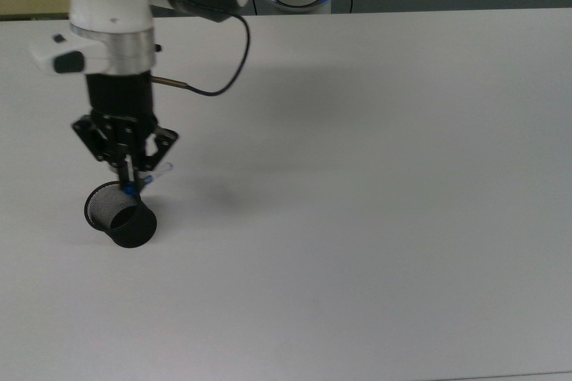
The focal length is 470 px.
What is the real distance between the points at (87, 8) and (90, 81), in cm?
8.7
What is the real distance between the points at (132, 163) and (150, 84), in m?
0.113
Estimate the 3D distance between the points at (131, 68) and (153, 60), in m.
0.033
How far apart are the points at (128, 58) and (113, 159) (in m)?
0.160
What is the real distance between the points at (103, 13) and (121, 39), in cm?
3.0
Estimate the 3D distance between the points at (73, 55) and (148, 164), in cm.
16.8
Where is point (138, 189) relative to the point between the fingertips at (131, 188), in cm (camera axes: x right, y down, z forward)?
1.4, 0.1, -1.2
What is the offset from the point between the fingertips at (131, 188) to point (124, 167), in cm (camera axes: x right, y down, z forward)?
-0.3, -2.8, -1.6
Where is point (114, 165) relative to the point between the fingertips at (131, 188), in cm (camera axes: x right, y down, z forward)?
-0.9, -3.0, -3.3
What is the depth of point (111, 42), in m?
0.508
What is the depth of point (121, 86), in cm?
54.5
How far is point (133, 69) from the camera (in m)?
0.536
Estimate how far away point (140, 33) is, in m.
0.522
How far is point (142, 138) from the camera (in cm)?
60.5
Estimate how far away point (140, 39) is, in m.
0.525
